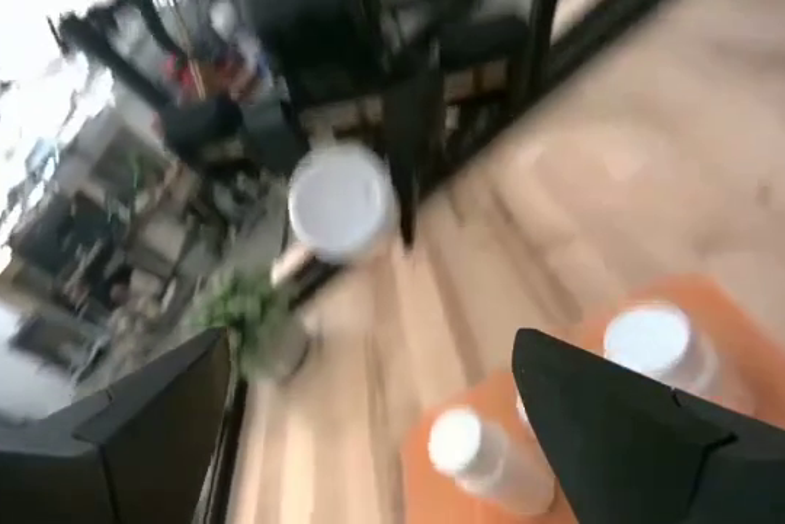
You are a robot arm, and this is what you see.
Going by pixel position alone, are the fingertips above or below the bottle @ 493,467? above
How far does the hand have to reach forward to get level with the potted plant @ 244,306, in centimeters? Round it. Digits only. 38
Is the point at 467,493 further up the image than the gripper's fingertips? no
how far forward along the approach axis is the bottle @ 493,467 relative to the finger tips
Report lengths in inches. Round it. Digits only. 4
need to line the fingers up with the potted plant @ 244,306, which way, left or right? left
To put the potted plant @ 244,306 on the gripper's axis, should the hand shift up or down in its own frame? down
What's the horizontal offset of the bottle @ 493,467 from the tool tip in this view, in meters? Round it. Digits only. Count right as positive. 0.08
